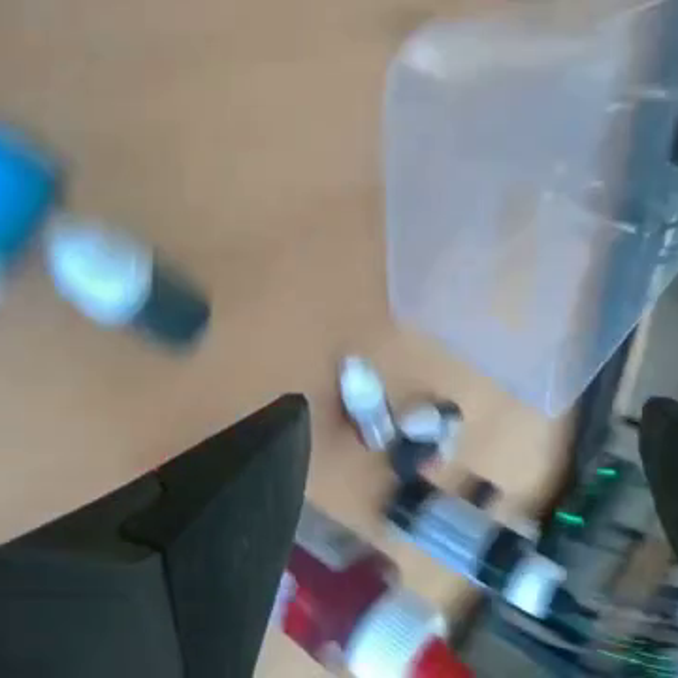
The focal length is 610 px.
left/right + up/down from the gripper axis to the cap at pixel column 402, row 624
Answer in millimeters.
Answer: 15 to the left and 74 down
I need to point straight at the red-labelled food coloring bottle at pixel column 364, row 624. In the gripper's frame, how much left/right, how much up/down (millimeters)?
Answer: 25 to the left and 74 down
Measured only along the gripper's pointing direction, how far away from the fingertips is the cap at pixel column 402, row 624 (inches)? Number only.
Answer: 1.2
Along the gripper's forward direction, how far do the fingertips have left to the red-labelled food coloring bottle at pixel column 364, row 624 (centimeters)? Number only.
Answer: 2.9
